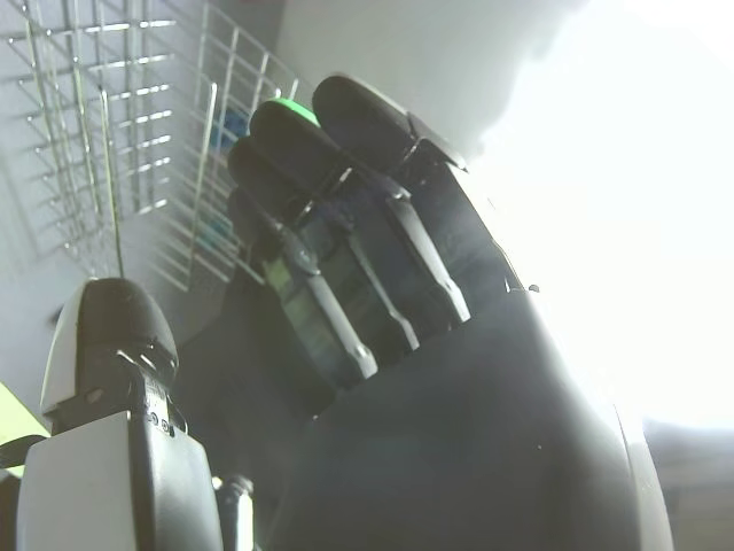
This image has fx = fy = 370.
i need the depth for the spot at pixel [188, 91] Answer: 323 mm from the camera.
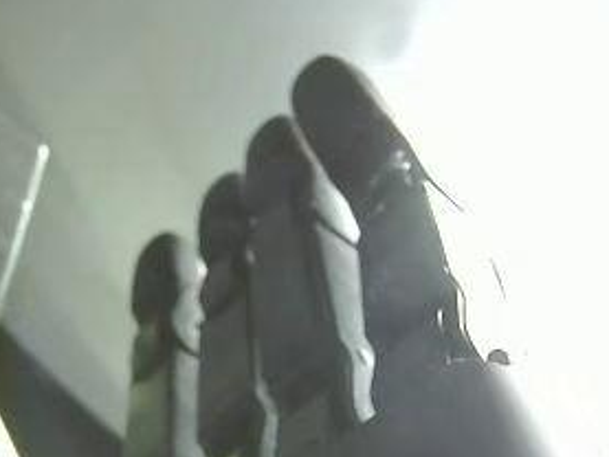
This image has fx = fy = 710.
i need the depth for the spot at pixel [427, 16] Answer: 376 mm from the camera.
